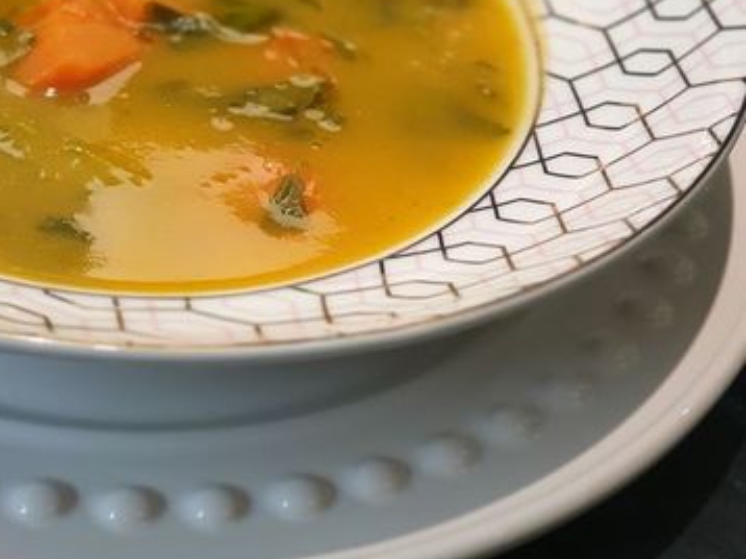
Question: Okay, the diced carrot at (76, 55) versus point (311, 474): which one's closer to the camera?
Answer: point (311, 474)

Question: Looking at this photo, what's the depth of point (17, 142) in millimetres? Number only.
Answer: 483

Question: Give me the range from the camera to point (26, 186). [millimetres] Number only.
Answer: 472

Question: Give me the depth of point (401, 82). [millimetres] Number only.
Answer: 515

